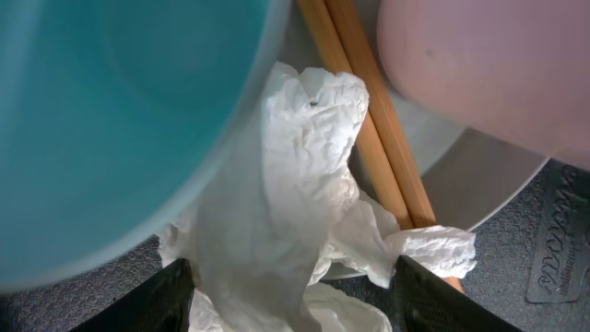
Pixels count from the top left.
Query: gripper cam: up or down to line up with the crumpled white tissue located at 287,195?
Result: up
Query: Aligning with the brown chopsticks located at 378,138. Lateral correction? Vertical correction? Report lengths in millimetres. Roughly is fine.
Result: 29 mm to the right; 36 mm up
